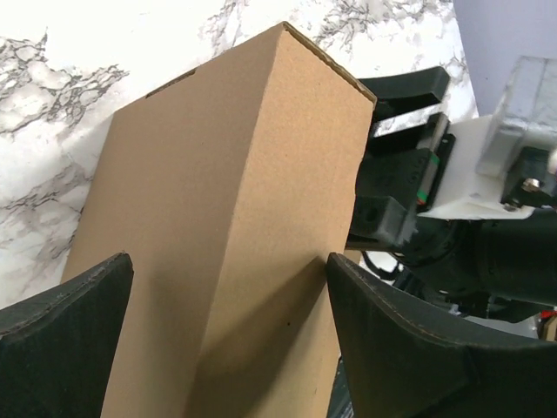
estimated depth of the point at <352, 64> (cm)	45.1
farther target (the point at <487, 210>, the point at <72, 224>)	point at <72, 224>
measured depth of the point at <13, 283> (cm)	22.5
